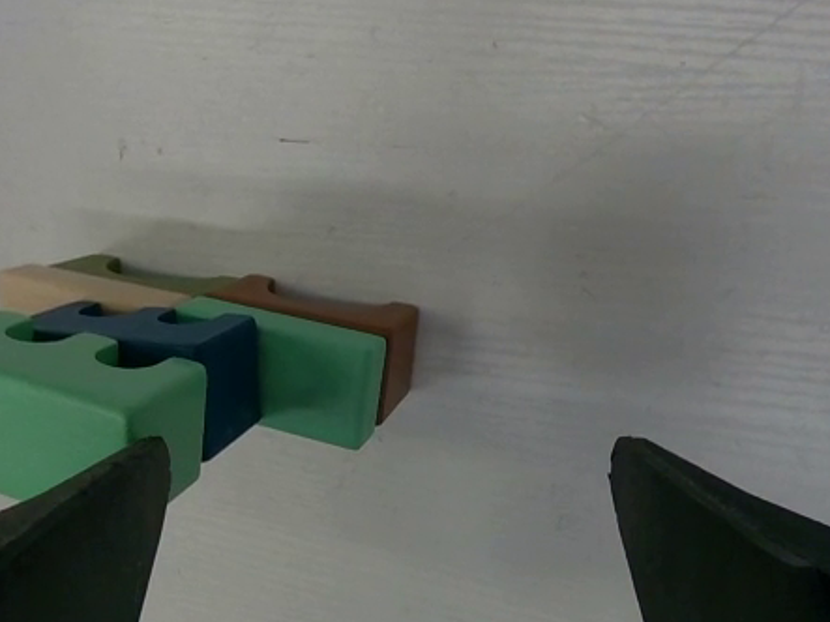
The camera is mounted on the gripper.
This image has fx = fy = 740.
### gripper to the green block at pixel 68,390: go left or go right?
Left, judging by the image.

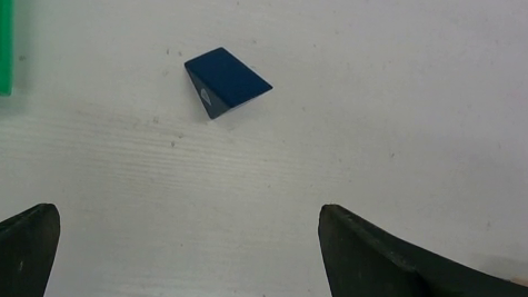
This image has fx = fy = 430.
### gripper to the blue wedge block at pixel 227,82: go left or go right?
Right, judging by the image.

